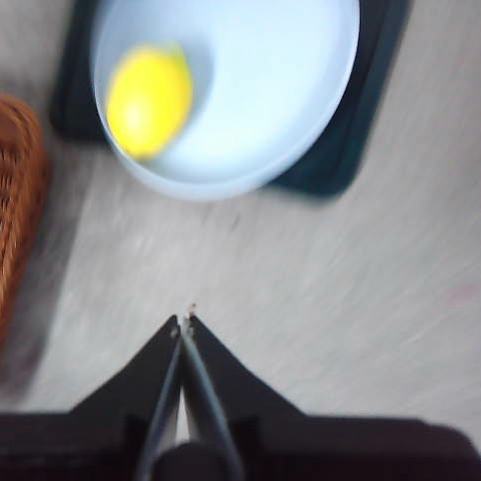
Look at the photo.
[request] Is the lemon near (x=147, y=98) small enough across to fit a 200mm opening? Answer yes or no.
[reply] yes
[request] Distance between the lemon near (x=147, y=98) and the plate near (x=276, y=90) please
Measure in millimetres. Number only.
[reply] 92
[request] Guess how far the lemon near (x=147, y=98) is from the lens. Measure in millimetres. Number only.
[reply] 313
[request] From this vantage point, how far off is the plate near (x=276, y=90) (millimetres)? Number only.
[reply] 325
